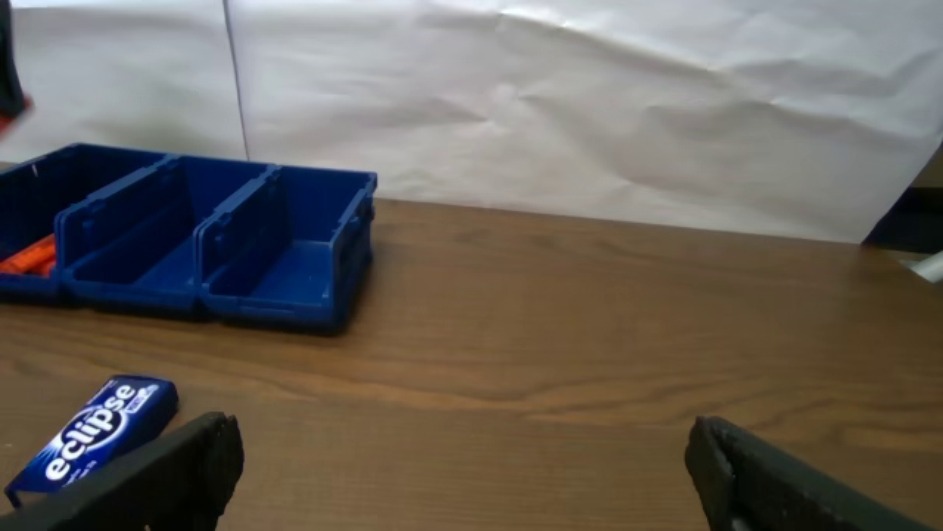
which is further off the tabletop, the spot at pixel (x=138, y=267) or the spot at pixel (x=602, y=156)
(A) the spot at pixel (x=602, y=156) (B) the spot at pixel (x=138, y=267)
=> (A)
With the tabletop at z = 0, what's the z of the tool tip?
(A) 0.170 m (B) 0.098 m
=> (A)
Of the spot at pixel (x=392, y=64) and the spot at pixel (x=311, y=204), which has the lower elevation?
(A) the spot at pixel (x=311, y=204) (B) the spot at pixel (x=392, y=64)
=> (A)
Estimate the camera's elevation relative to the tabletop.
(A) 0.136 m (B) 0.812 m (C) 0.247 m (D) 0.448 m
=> (C)
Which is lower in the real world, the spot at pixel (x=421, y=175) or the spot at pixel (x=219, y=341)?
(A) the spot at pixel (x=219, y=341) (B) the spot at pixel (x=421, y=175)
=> (A)
